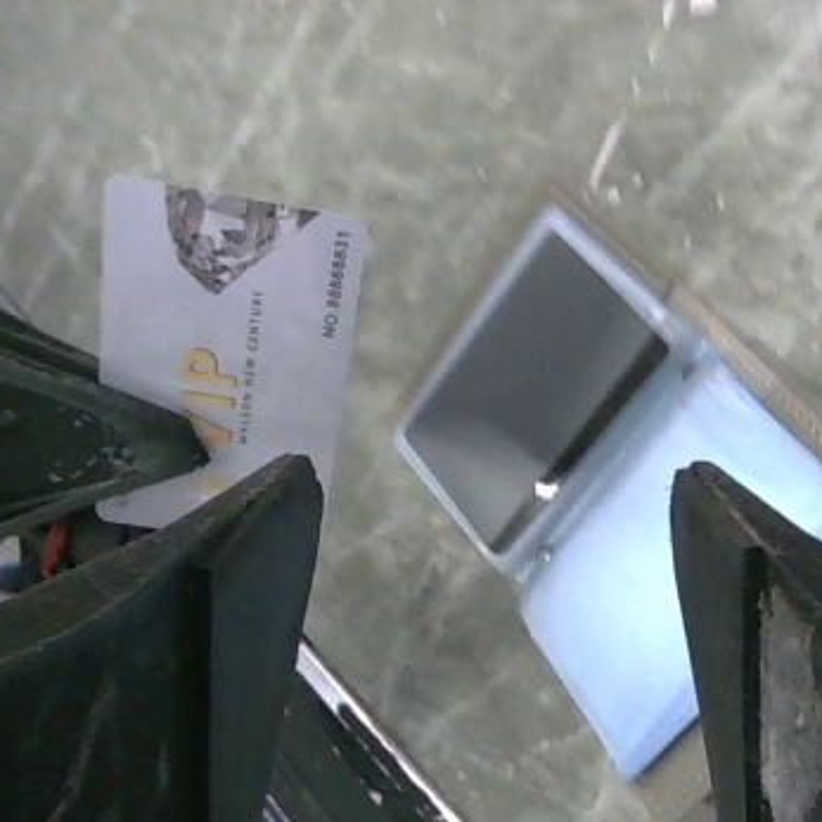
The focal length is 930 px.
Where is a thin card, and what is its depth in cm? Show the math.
Location: (230, 294)
Opposite edges: (100, 346), (344, 385)
Apparent size = √((344 - 100)² + (385 - 346)²) = 247 px
Actual size ≈ 5.4 cm
Depth = focal length · actual size / apparent size = 930 · 5.4 / 247 = 20.3 cm
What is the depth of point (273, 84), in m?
0.389
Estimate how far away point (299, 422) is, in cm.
21.5
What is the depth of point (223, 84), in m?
0.412
